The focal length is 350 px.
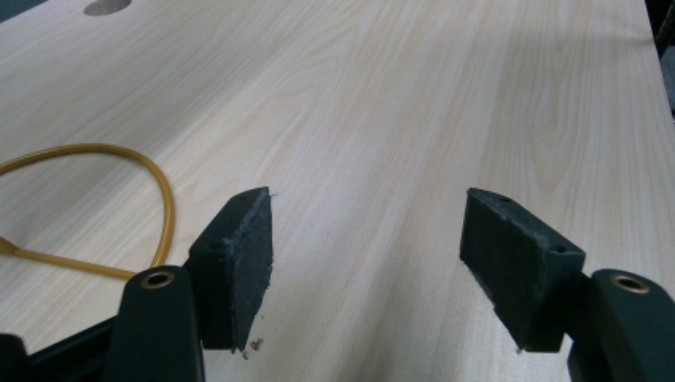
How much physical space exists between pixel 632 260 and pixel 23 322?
28.7 cm

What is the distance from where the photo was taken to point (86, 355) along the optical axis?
0.203 feet

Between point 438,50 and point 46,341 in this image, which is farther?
point 438,50

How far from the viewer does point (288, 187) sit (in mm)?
201

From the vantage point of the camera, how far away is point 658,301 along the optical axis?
2.36 inches

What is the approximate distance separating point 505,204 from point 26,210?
25.0cm

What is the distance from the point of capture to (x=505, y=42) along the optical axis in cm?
28.8

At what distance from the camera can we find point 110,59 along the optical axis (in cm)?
30.1

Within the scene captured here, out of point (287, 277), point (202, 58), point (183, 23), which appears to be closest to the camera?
point (287, 277)

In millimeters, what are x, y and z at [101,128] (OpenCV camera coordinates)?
(-168, -45, 243)

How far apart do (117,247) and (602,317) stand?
0.204m

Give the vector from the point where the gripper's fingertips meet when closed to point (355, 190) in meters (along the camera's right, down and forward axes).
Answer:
(0.001, -0.008, 0.084)

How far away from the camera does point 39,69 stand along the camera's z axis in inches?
11.72

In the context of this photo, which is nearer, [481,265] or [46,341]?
[481,265]

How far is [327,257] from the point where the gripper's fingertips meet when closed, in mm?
65

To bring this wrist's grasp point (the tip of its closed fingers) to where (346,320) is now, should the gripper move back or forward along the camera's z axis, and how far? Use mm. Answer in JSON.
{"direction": "forward", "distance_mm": 39}

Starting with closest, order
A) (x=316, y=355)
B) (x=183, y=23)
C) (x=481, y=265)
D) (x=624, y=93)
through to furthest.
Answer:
(x=481, y=265)
(x=316, y=355)
(x=624, y=93)
(x=183, y=23)

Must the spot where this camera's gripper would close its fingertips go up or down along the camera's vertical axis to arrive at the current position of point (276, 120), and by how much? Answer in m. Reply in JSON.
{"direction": "up", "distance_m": 0.056}

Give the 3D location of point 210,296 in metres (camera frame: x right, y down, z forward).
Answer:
(-0.026, 0.022, 0.072)

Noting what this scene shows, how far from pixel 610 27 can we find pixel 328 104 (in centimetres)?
25.8

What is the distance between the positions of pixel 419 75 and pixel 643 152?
149 millimetres

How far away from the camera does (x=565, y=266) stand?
69 millimetres

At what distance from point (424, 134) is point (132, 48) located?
273mm

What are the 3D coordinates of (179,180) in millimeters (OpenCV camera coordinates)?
(-96, -6, 208)

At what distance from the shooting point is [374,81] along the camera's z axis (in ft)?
0.855

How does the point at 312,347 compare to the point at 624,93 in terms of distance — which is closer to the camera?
the point at 312,347

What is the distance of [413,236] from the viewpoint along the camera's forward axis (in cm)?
17.7
